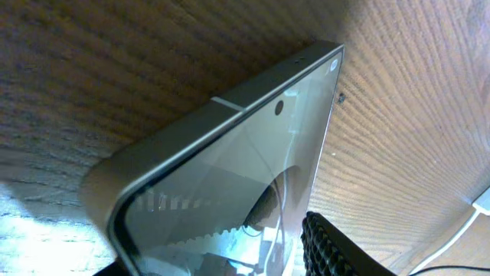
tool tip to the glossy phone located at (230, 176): 3.3 cm.
